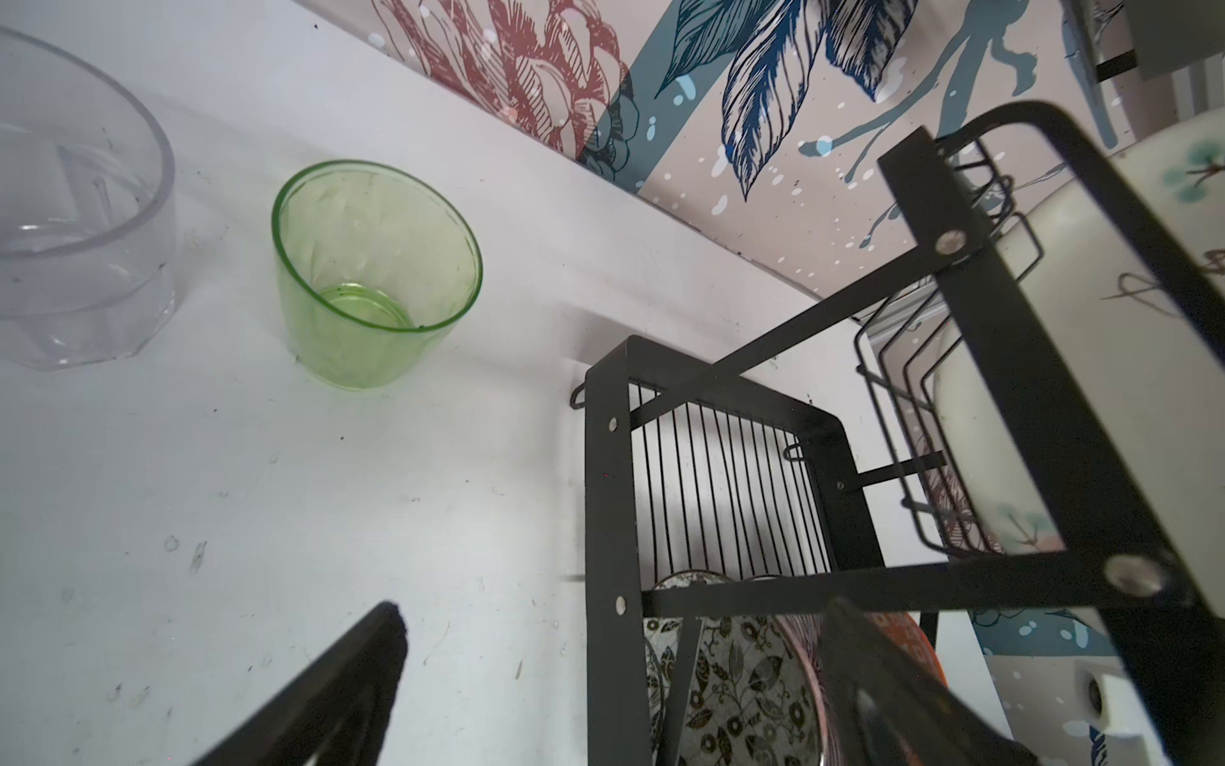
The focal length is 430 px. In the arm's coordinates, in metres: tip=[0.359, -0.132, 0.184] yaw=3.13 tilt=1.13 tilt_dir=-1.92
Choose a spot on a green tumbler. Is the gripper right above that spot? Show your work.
Green tumbler: pixel (376, 246)
Going straight down, the gripper lands at: (403, 644)
Gap right in the picture ≈ -0.067 m
Gap up in the picture ≈ 0.177 m
Picture right, in the arm's axes = (cos(yaw), sin(yaw)) = (cos(3.13), sin(3.13)) = (-1.000, 0.012)
Picture up, in the arm's axes = (-sin(yaw), cos(yaw)) = (-0.012, -1.000)
Move = gap right × picture right + gap up × picture up = -0.067 × (-1.000, 0.012) + 0.177 × (-0.012, -1.000) = (0.065, -0.178) m
Target = tip + move = (0.359, -0.132) + (0.065, -0.178) = (0.424, -0.310) m
Distance to move = √(0.065² + (-0.178)²) = 0.189 m
Lined up (within 0.02 m)? 0.189 ≥ 0.02, so no
